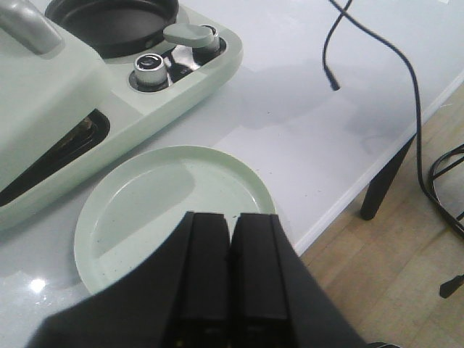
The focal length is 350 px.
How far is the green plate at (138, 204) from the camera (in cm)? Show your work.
Physical size ≈ 17.7 cm
Edges: (75, 242), (247, 167)
Size in the image = √((247 − 75)² + (242 − 167)²) = 188 px
Distance = focal length × physical size ÷ size in the image = 350 × 17.7 ÷ 188 = 33.0 cm
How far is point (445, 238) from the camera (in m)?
1.279
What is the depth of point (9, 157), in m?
0.276
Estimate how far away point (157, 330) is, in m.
0.063
